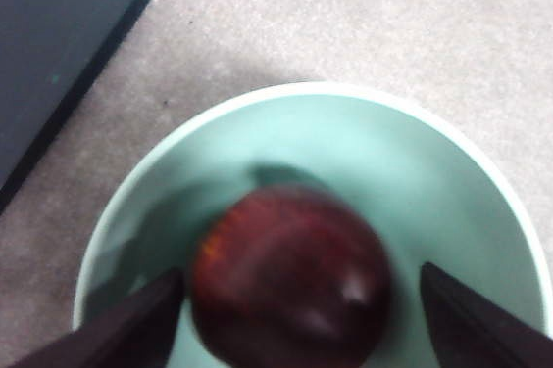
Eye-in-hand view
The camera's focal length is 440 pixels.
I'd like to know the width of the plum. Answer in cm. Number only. 5.4
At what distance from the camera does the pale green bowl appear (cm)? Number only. 12.2
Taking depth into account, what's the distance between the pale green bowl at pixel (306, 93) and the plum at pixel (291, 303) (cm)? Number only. 5.6
